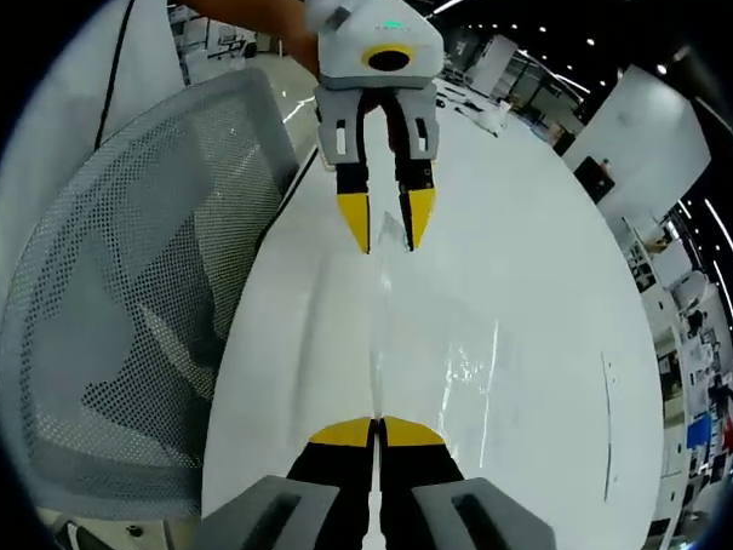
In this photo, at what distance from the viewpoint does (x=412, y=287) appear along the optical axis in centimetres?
27.0

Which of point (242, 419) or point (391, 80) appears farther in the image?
point (242, 419)

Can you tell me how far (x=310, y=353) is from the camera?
0.675 feet

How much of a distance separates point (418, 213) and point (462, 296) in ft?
0.47

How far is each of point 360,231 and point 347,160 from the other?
5.3 cm

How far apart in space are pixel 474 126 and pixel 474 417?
851 mm

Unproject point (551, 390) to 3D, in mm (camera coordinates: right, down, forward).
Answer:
(243, 147, 244)

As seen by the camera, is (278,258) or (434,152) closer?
(434,152)

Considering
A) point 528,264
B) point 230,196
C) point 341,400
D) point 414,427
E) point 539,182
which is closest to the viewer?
point 414,427

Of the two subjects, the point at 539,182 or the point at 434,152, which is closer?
the point at 434,152

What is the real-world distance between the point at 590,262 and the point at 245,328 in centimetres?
74.0

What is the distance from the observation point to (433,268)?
0.29m

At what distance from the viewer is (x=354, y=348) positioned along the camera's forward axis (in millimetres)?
218

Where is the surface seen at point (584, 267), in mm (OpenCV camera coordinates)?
(515, -31, 445)

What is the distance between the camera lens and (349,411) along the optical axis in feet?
0.61

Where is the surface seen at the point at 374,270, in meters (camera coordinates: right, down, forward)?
(0.009, -0.004, 0.269)

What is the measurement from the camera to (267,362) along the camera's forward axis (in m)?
0.19

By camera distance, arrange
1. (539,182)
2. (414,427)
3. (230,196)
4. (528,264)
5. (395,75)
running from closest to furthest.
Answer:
(414,427) < (395,75) < (230,196) < (528,264) < (539,182)

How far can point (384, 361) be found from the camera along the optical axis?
0.717 feet

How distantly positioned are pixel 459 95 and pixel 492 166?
807 mm

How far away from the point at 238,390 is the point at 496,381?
0.832ft

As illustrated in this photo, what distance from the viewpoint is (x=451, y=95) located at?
0.91 meters

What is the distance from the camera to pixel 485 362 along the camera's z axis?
0.798 feet
